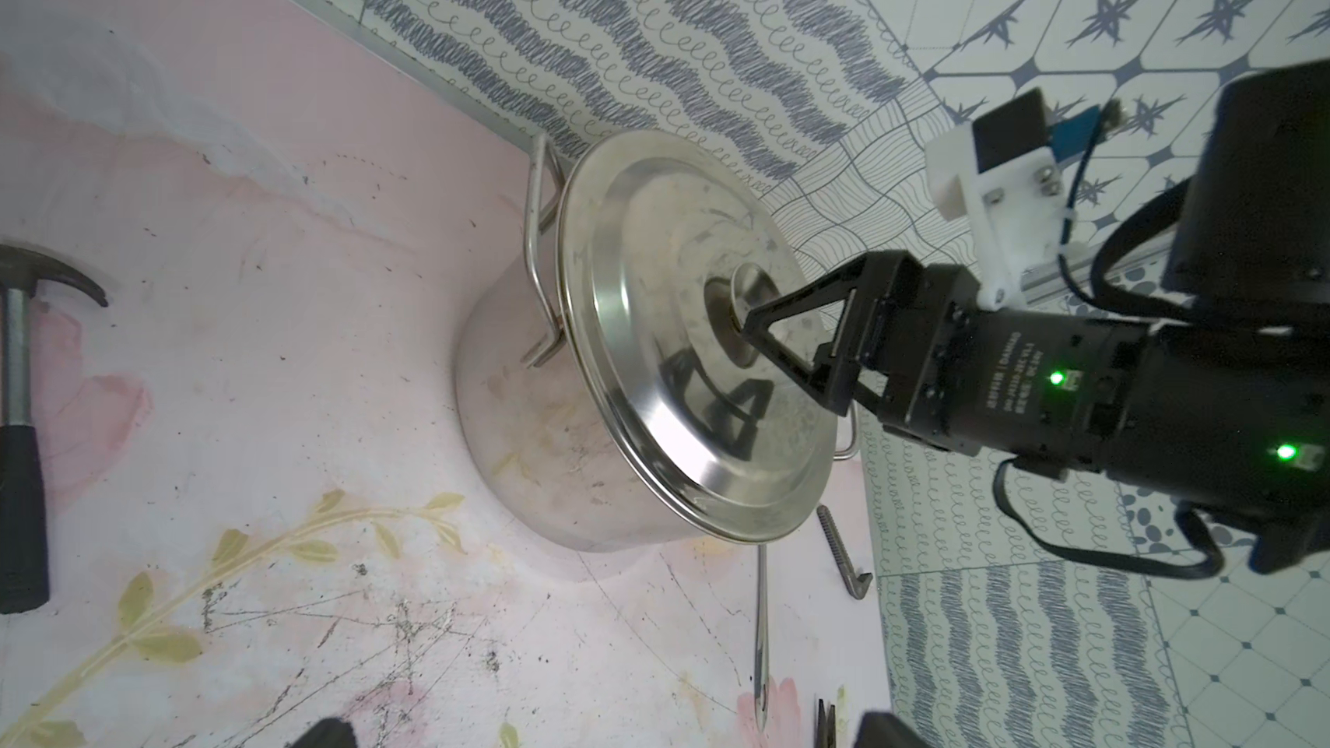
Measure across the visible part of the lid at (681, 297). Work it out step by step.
Real span ≈ 25.6 cm
Edges: (618, 134), (776, 538)
Apparent span = sqrt((776 - 618)^2 + (538 - 134)^2) = 434 px
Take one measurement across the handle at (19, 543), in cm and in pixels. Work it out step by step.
Real span ≈ 8.2 cm
Edges: (19, 425), (19, 612)
Apparent span = 612 - 425 = 187 px
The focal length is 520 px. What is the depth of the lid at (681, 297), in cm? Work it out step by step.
Distance from the camera = focal length * real span / apparent span = 520 * 25.6 / 434 = 30.7 cm
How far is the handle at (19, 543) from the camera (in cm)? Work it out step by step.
Distance from the camera = focal length * real span / apparent span = 520 * 8.2 / 187 = 22.8 cm
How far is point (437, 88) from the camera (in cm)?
48.2
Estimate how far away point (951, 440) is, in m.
0.242
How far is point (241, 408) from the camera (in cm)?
31.8
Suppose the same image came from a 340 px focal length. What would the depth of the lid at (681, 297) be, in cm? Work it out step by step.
Distance from the camera = focal length * real span / apparent span = 340 * 25.6 / 434 = 20.1 cm
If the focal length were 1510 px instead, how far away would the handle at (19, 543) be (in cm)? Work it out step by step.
Distance from the camera = focal length * real span / apparent span = 1510 * 8.2 / 187 = 66.2 cm
